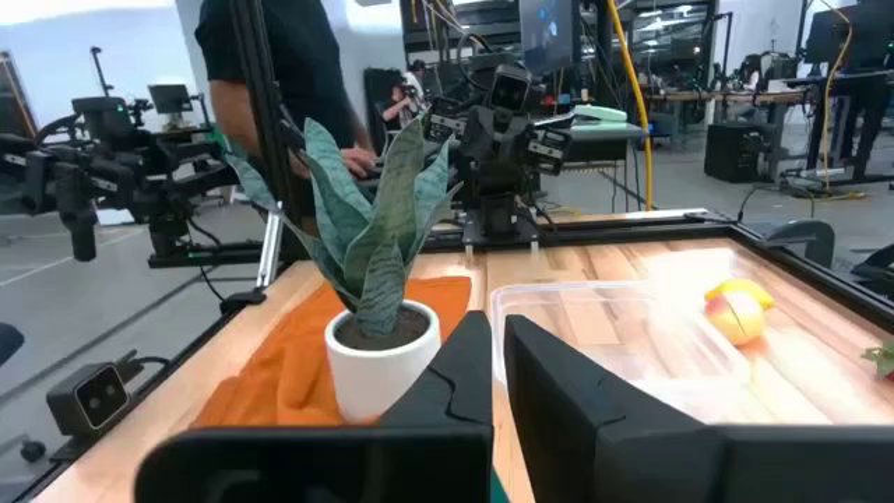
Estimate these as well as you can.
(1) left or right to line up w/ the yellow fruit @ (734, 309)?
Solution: right
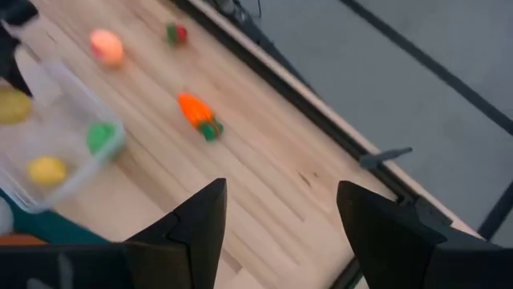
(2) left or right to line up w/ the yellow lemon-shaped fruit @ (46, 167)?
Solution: left
